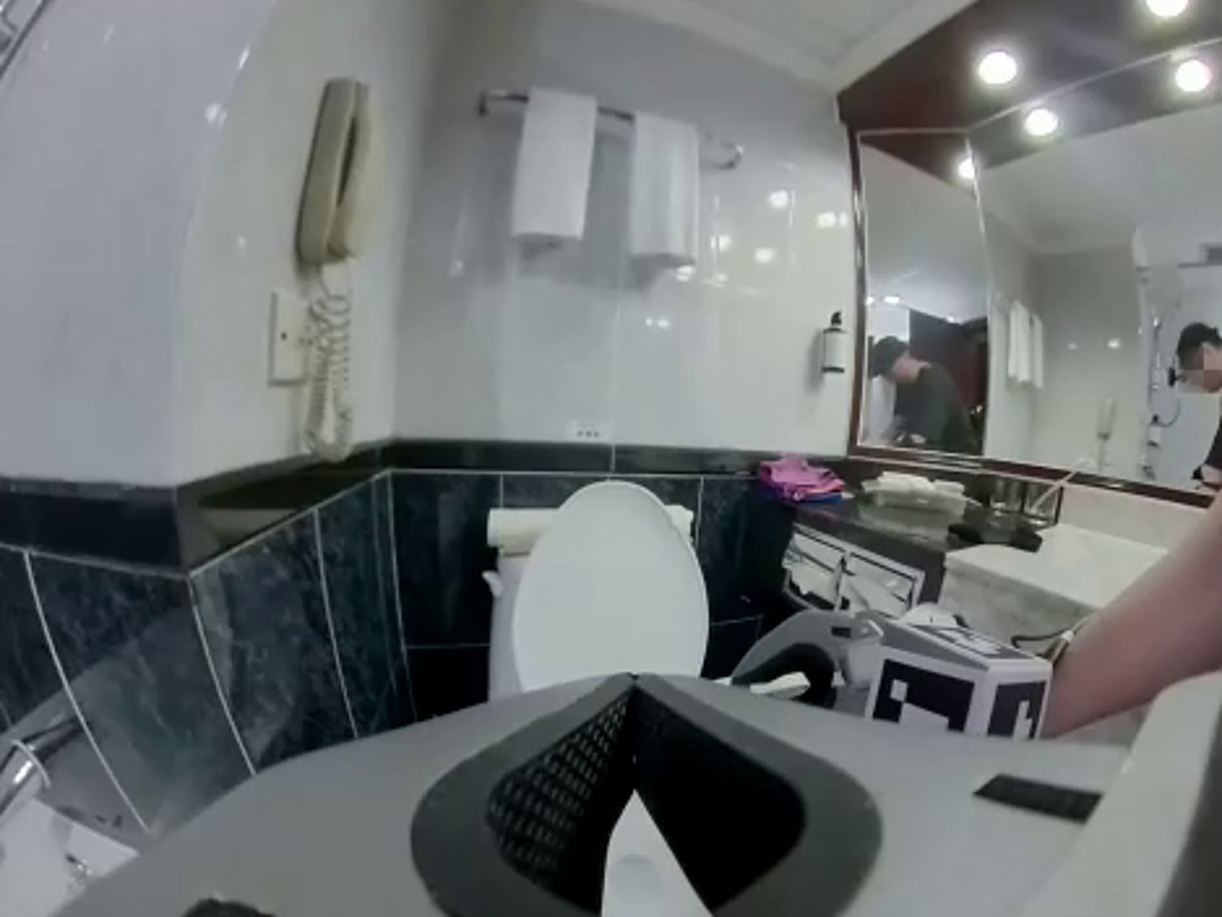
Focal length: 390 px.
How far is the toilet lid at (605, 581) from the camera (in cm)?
69.1
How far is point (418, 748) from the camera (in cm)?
6.5
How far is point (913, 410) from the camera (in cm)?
100.5
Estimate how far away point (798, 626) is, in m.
0.24
